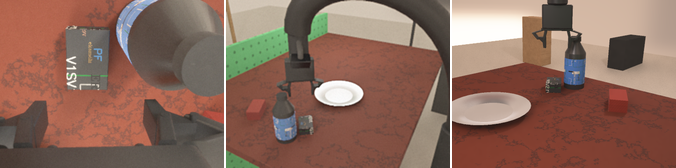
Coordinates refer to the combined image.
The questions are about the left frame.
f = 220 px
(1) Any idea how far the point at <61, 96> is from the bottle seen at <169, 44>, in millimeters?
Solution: 177 millimeters.
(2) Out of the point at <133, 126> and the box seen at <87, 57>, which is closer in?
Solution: The box seen at <87, 57>.
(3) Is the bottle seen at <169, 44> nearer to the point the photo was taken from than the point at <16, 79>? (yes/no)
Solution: Yes.
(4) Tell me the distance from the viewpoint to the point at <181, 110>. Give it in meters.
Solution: 0.289 meters.
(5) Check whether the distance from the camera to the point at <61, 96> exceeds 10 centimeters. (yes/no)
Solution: Yes.
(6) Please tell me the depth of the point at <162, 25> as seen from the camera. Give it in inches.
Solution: 5.1 inches.
